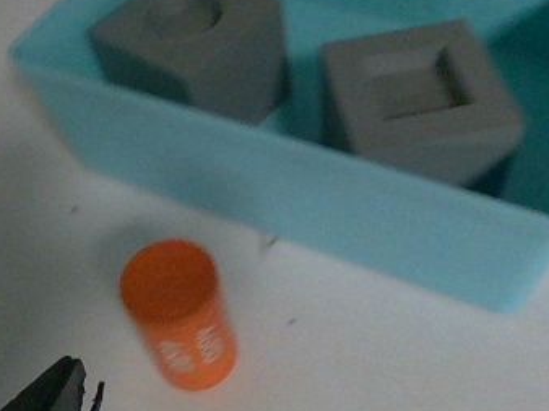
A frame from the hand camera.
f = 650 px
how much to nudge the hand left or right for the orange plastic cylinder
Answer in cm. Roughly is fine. 5 cm left
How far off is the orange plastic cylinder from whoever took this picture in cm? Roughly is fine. Around 30 cm
